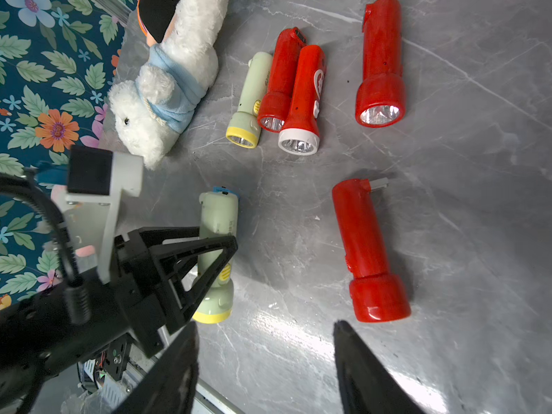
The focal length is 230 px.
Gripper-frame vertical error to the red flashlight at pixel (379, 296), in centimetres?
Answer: For the arm to point straight at the red flashlight at pixel (379, 296), its up/down shift in the gripper's frame is 6.5cm down.
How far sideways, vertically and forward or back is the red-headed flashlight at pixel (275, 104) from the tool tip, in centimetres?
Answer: 1.6cm right, 6.1cm up and 23.9cm forward in the hand's frame.
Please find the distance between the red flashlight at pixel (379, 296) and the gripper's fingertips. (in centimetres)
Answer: approx 14.1cm
